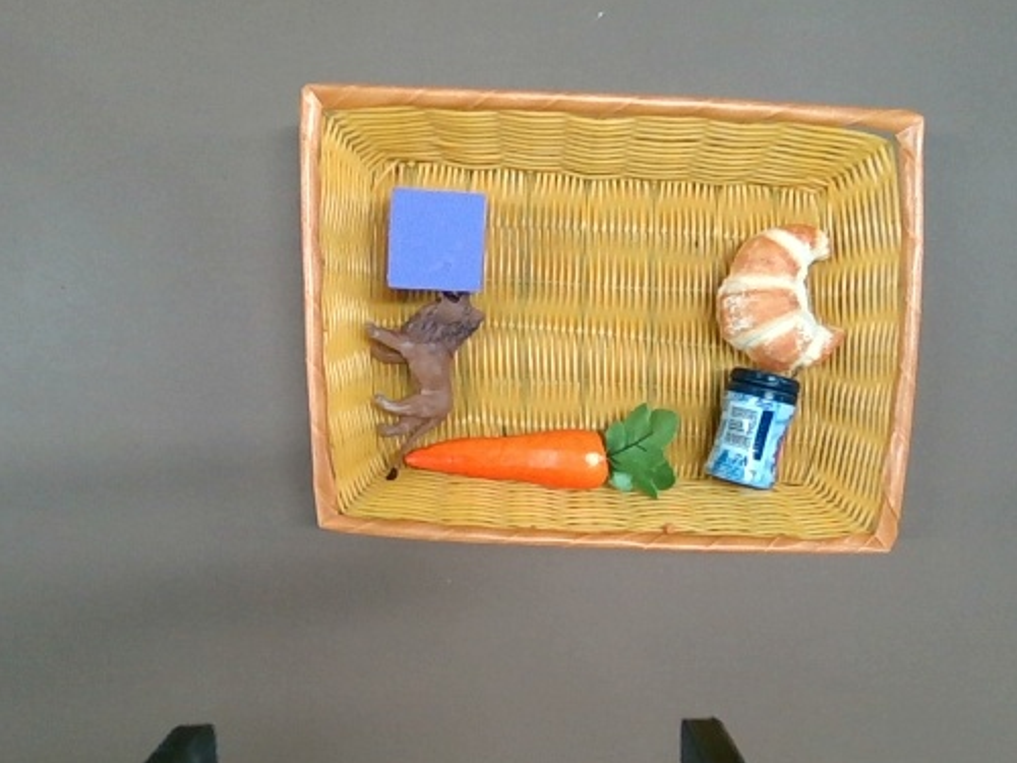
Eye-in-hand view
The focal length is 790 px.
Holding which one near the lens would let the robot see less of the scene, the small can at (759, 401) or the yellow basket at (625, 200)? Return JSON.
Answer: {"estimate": "the yellow basket"}
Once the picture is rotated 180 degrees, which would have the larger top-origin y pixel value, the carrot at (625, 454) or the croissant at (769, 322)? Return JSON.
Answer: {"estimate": "the croissant"}
